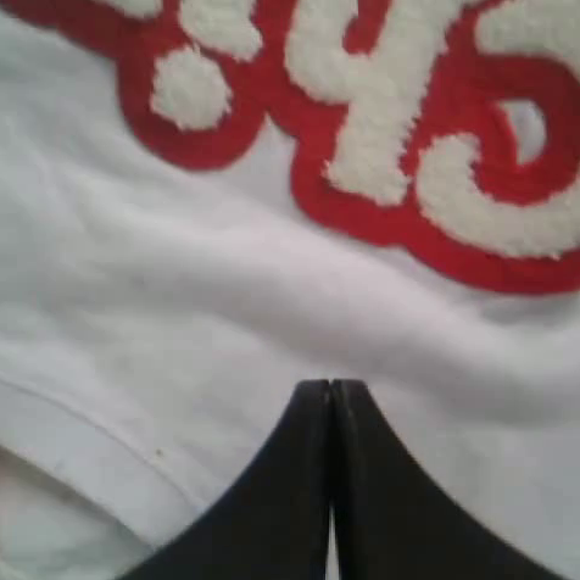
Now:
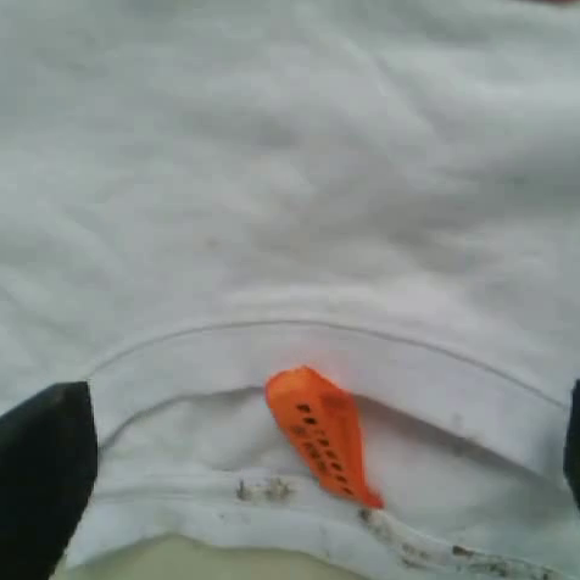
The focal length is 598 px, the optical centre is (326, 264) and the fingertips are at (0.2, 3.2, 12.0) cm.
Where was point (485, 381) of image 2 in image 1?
[96, 438]
